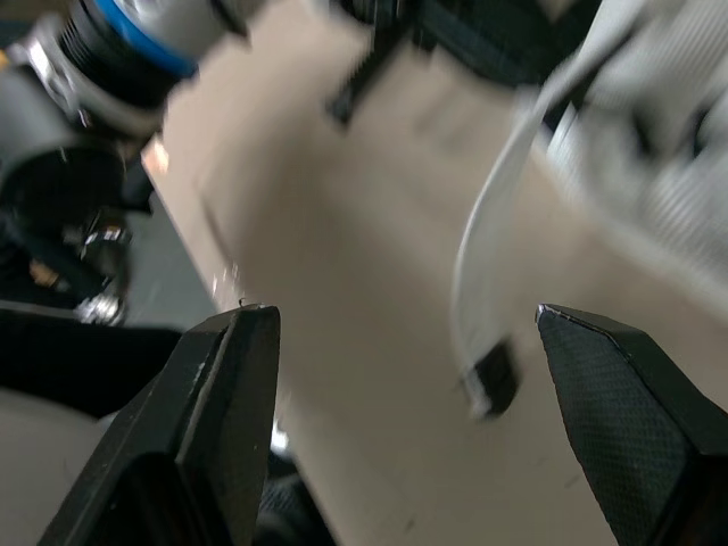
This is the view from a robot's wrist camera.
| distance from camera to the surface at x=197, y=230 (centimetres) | 31.1 |
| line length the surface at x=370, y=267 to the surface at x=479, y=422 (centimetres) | 8.3 |
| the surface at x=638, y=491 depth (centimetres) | 6.5 |
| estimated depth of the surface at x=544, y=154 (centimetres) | 15.4 |
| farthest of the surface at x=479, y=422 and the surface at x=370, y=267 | surface at x=370, y=267 |
